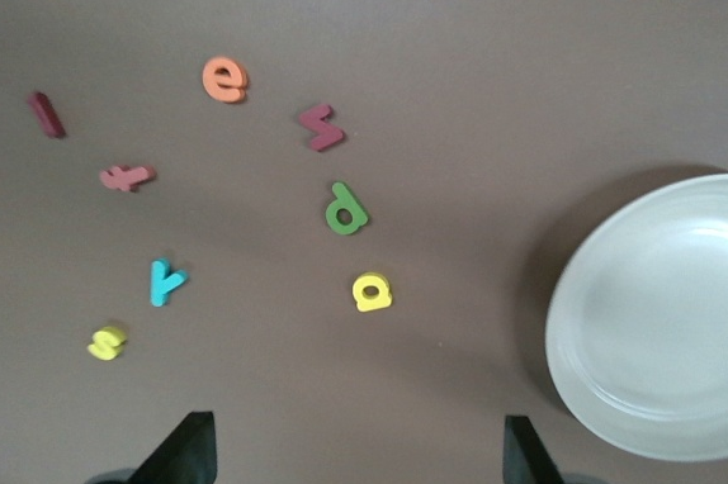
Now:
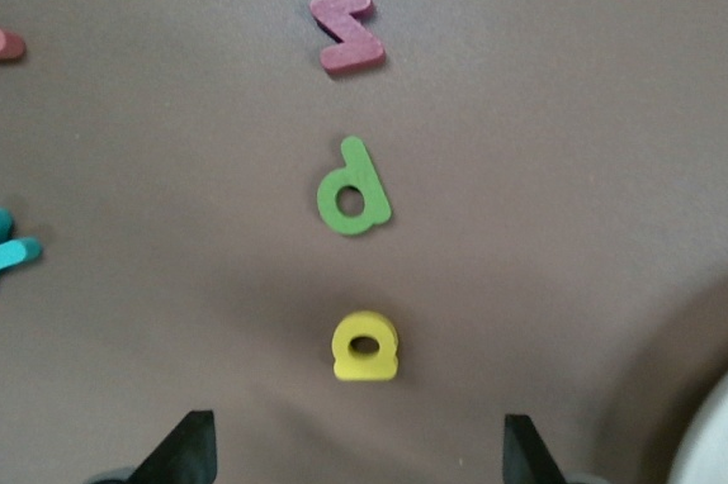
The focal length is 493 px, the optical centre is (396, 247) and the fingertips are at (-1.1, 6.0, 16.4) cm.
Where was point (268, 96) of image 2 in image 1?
[287, 169]
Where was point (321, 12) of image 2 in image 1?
[304, 120]
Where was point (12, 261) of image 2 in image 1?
[175, 285]
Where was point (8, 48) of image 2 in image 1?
[148, 175]
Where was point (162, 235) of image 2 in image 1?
[249, 254]
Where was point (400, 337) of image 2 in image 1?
[390, 282]
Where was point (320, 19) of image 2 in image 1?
[305, 124]
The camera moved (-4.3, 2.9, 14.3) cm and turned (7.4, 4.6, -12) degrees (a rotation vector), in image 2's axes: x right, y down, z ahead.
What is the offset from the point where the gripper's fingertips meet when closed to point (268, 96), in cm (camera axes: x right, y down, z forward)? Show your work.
Same point in image 1: (287, 169)
Lens distortion: small
Without the rotation = (287, 169) rotated by (-7.4, -4.6, 12) degrees = (259, 207)
Shift in y = 207 − 96 = 111 px
Pixels from centre = 207 − 247 = -40 px
Depth = (focal length × move down − pixels from centre × move ahead) ÷ shift = (493 × 2.9 − (-40) × 14.3) ÷ 111 = (1429.7 − (-572)) ÷ 111 = 2001.7 ÷ 111 = 18.0 cm
Right of the camera = (x − centre x) × depth ÷ focal length = (268 − 396) × 18.0 ÷ 493 = -4.7 cm
Down from the camera = (y − centre y) × depth ÷ focal length = (96 − 247) × 18.0 ÷ 493 = -5.5 cm
From the fingertips = (right, down, depth) − fingertips = (-4.7, -5.5, 18.0) − (-1.1, 6.0, 16.4) = (-3.6, -11.5, 1.6) cm
Would the fingertips close on that exact spot? no
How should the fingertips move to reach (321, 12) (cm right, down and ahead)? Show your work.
Same point in image 1: (304, 120)
Lens distortion: small
Without the rotation = (304, 120) rotated by (-7.4, -4.6, 12) degrees = (287, 164)
Shift in y = 164 − 12 = 152 px
Pixels from centre = 164 − 247 = -83 px
Depth = (focal length × move down − pixels from centre × move ahead) ÷ shift = (493 × 2.9 − (-83) × 14.3) ÷ 152 = (1429.7 − (-1186.9)) ÷ 152 = 2616.6 ÷ 152 = 17.2 cm
Right of the camera = (x − centre x) × depth ÷ focal length = (321 − 396) × 17.2 ÷ 493 = -2.6 cm
Down from the camera = (y − centre y) × depth ÷ focal length = (12 − 247) × 17.2 ÷ 493 = -8.2 cm
From the fingertips = (right, down, depth) − fingertips = (-2.6, -8.2, 17.2) − (-1.1, 6.0, 16.4) = (-1.5, -14.2, 0.8) cm
Would the fingertips close on that exact spot? no
